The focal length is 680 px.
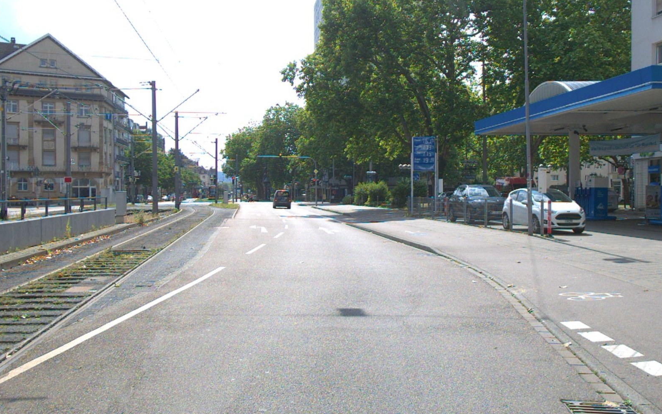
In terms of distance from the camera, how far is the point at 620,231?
22.9 m

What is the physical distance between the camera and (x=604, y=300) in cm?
974

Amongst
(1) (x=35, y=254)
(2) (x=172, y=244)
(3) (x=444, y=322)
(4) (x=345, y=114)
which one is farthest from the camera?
(4) (x=345, y=114)

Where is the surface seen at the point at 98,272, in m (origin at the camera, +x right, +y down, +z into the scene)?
(-4.38, 1.18, 12.78)

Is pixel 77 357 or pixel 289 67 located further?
pixel 289 67

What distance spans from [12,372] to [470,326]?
195 inches

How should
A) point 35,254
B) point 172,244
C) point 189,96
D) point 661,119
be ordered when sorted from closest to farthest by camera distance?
point 35,254, point 172,244, point 661,119, point 189,96

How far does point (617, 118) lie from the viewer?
101 feet

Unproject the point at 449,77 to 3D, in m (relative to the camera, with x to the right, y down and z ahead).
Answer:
(9.53, -9.95, 54.70)

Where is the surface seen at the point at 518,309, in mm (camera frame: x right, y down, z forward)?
(2595, 1349, 9419)

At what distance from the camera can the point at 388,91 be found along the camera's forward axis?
5087 cm

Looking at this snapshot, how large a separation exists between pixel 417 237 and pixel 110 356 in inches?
656

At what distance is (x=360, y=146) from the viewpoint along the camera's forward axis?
6404 cm

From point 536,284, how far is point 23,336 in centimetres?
804

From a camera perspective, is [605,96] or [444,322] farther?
[605,96]

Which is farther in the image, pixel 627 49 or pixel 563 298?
pixel 627 49

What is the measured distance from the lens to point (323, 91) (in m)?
53.8

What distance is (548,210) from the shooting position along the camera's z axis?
20.6 metres

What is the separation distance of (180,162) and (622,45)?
3392 cm

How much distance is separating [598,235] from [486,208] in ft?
17.7

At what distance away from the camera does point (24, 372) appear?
5.85 meters

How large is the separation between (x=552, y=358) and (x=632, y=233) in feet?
55.3

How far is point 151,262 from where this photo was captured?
575 inches
